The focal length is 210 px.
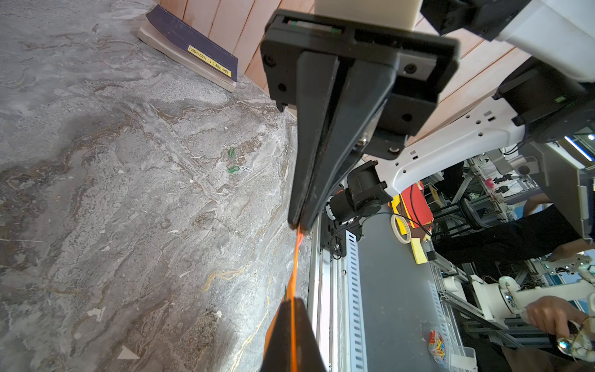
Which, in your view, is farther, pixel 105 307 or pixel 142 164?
pixel 142 164

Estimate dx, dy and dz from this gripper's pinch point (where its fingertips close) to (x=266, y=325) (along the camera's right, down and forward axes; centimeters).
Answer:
(-3.6, 13.0, 20.0)

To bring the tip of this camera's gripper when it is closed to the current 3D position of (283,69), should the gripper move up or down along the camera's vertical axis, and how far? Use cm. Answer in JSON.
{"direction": "up", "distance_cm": 11.6}

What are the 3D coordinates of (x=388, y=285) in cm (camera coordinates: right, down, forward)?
(23.3, 21.6, 50.6)

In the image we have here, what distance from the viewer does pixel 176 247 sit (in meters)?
0.271

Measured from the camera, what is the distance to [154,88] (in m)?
0.354

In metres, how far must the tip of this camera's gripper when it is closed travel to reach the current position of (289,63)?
0.118

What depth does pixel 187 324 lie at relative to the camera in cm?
24.3

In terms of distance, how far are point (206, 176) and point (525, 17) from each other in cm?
37.3

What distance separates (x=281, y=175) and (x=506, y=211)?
2920mm

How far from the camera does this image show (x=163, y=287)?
24.4 centimetres

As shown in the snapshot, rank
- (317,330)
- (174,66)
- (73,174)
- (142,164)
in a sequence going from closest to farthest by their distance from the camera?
(73,174)
(142,164)
(317,330)
(174,66)

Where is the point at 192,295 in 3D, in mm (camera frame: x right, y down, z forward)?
(-123, 122, 258)

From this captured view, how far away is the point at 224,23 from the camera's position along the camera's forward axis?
0.525m

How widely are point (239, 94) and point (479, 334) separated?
108.4 centimetres

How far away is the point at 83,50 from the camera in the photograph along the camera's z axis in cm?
30.8

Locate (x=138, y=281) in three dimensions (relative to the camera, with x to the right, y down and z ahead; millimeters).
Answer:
(-172, 96, 233)

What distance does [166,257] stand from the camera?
0.259 m

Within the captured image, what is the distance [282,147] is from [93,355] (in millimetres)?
415

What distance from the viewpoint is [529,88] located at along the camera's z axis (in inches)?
11.23

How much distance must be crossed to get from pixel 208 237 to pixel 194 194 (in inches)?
2.57

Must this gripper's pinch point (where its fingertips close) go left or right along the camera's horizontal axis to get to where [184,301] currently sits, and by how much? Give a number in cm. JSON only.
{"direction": "left", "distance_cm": 13.0}

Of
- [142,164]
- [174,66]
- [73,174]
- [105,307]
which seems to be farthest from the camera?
[174,66]

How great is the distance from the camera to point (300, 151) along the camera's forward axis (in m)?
0.104

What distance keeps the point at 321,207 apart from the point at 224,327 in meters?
0.241

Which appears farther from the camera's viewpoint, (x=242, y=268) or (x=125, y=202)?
(x=242, y=268)

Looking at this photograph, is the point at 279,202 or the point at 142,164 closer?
the point at 142,164
